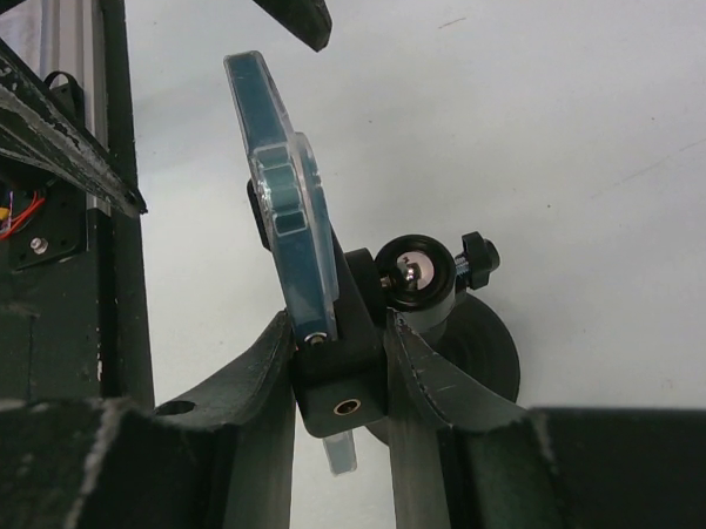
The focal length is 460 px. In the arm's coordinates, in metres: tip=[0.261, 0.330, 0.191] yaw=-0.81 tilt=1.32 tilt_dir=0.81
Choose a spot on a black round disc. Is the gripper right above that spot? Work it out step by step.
Black round disc: pixel (477, 343)
Going straight down, the gripper lands at: (342, 321)
Gap right in the image ≈ 0.059 m
Gap up in the image ≈ 0.033 m (as if seen from straight overhead; perspective puts the point's pixel below the landing spot)
Image right, in the arm's axes = (cos(yaw), sin(yaw)) = (cos(-0.81), sin(-0.81)) = (0.689, -0.724)
Image up, in the arm's axes = (-sin(yaw), cos(yaw)) = (0.724, 0.689)
Move = gap right × image right + gap up × image up = 0.059 × (0.689, -0.724) + 0.033 × (0.724, 0.689) = (0.065, -0.020) m
Goal = tip + move = (0.261, 0.330) + (0.065, -0.020) = (0.326, 0.310) m
Length of the move = √(0.065² + (-0.020)²) = 0.068 m
Lined up (within 0.02 m)? 0.068 ≥ 0.02, so no
